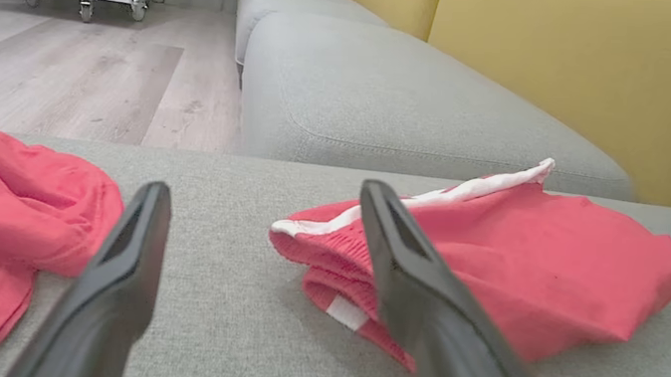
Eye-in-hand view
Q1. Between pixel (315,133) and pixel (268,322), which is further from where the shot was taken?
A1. Pixel (315,133) is deeper.

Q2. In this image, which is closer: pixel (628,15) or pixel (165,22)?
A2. I'd say pixel (628,15).

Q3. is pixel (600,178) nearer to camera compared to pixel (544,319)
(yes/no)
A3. No.

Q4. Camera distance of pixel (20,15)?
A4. Around 215.9 cm.

